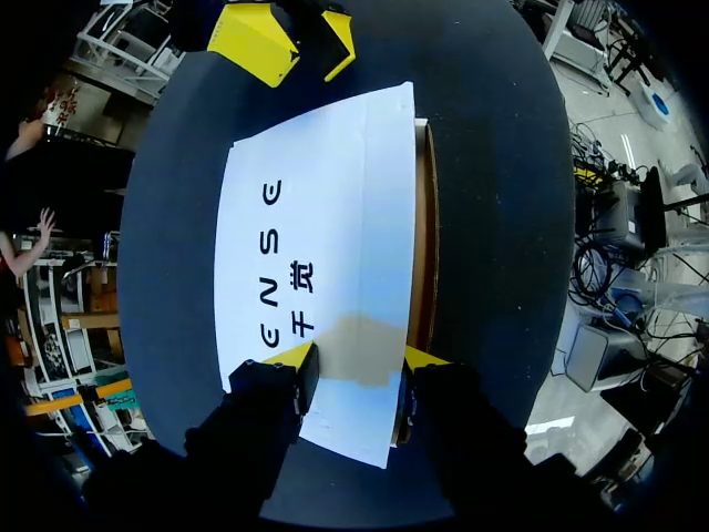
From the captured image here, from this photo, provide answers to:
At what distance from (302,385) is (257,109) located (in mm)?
239

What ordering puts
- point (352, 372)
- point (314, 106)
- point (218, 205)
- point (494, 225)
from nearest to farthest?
point (352, 372) < point (494, 225) < point (314, 106) < point (218, 205)

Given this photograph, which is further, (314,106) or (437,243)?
(314,106)

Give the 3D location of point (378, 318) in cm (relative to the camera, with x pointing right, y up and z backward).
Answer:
(0.8, -2.2, -8.8)

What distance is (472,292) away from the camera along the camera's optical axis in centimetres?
13.7

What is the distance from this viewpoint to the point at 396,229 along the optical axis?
0.084m

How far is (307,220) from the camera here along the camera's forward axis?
0.337 feet

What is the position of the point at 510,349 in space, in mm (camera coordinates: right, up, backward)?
(106, -62, -128)

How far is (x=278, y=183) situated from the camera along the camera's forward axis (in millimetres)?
112

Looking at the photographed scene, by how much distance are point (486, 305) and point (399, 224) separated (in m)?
0.096

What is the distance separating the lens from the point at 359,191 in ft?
0.297

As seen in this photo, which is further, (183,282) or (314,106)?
(183,282)

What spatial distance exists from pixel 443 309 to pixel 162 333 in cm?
34.4

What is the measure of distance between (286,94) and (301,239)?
0.559 ft

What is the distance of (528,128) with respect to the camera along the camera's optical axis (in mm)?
123

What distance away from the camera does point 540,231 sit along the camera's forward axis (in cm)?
12.4

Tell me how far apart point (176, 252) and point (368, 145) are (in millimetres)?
250

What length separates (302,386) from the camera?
7.7cm

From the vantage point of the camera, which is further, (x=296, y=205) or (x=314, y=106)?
(x=314, y=106)

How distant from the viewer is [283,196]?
110 mm

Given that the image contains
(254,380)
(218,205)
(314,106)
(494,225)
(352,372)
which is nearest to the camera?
(254,380)

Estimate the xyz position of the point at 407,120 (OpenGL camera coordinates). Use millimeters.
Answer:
(20, 57, -81)

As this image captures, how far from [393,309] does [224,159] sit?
0.719 feet
